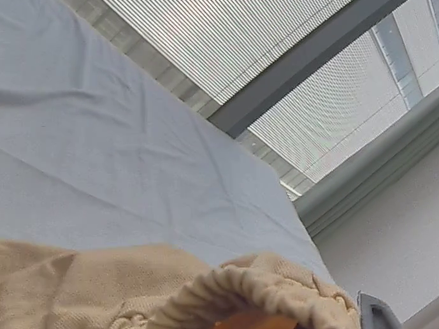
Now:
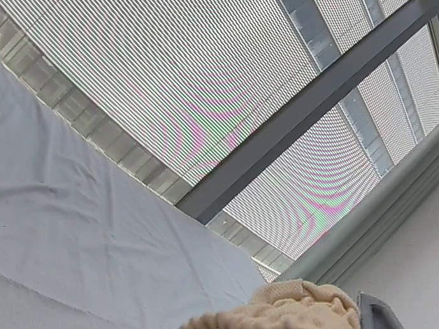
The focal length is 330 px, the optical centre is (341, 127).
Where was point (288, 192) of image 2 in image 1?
[316, 112]
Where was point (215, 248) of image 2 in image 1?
[242, 162]
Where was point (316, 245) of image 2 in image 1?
[339, 169]
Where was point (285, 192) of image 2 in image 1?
[313, 112]
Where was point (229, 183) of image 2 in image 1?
[257, 102]
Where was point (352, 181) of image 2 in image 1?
[379, 109]
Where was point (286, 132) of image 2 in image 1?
[318, 53]
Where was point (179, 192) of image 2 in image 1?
[210, 109]
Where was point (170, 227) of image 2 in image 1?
[200, 138]
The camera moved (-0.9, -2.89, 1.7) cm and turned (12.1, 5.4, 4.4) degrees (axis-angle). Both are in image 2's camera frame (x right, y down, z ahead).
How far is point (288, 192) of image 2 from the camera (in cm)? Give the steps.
In image 1: (316, 112)
Lens distortion: small
Corrected for the turn = (316, 112) rotated by (-12.1, -5.4, -4.4) degrees = (285, 186)
Disparity in y = 186 - 192 = -6 px, too small to triangulate
Estimated depth ≈ 162.8 cm
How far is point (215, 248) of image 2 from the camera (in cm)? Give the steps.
In image 1: (242, 162)
Lens distortion: too large to triangulate
Estimated depth ≈ 120.1 cm
